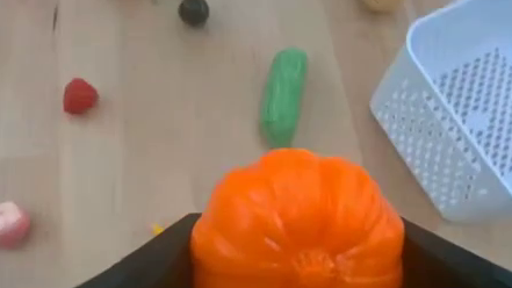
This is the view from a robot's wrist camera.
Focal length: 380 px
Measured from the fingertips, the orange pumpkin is 25mm away.
